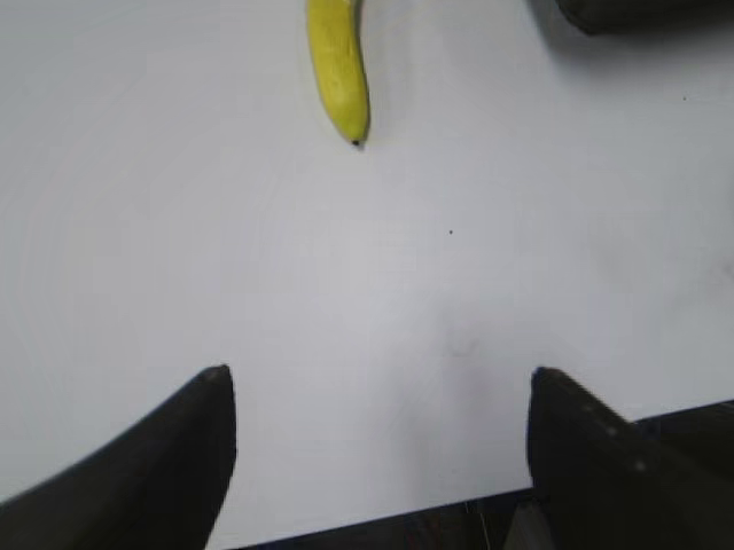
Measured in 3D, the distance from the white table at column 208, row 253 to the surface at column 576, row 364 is 24 centimetres.
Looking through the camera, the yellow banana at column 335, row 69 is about 35 centimetres away.
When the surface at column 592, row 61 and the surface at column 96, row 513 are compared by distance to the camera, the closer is the surface at column 96, row 513.
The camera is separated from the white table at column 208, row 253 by 37 centimetres.
